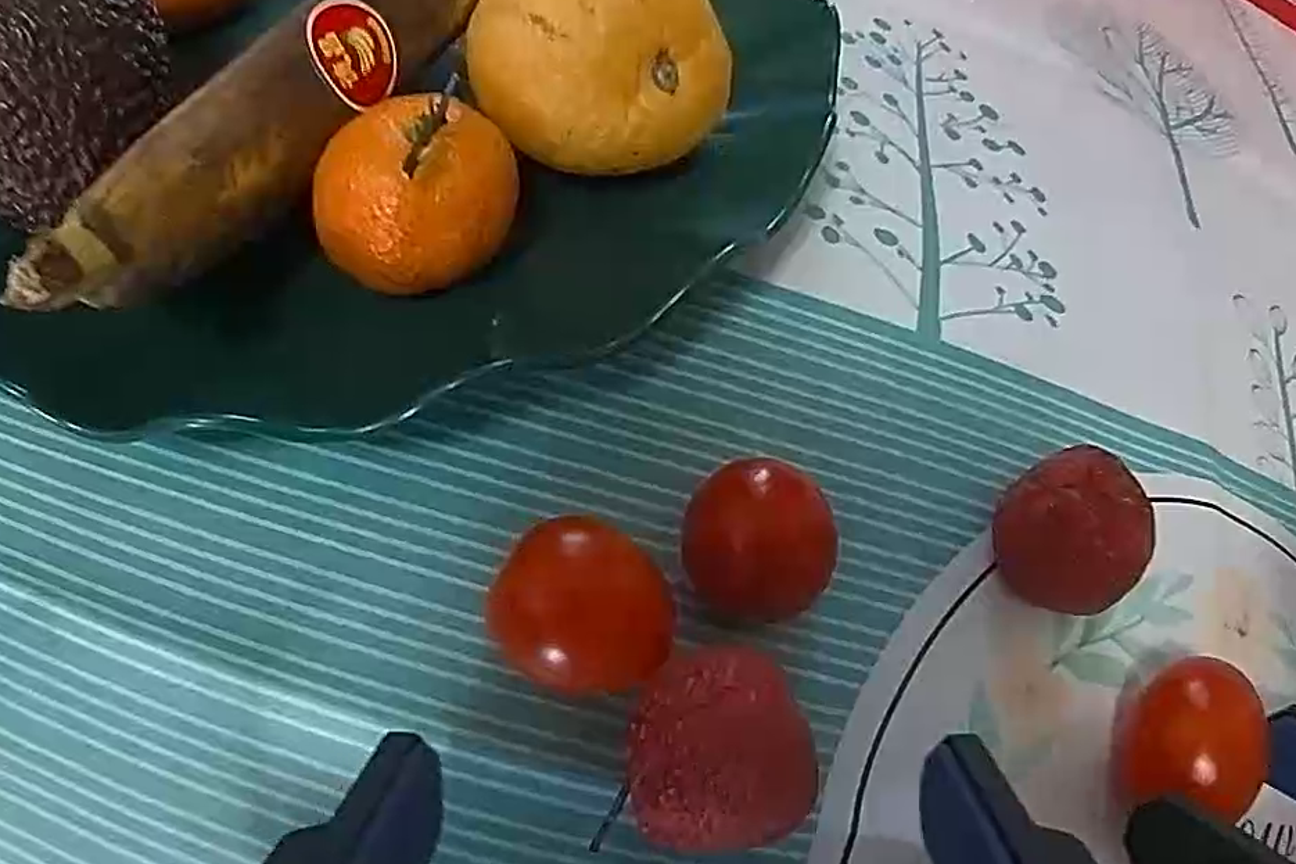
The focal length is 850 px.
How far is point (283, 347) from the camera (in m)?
0.14
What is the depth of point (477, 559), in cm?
15.1
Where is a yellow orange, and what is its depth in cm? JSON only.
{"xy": [600, 50], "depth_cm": 13.8}
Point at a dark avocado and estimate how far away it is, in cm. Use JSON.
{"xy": [39, 85], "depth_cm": 11.2}
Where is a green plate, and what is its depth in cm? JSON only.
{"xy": [787, 50], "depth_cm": 18.3}
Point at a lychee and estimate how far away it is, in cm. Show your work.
Position in the image: (721, 750)
Opposite edges: (720, 645), (720, 853)
Size in the image = 853 - 645 = 208 px
Actual size ≈ 3.1 cm
Distance = focal length · actual size / size in the image = 850 · 3.1 / 208 = 12.7 cm
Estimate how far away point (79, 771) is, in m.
0.12
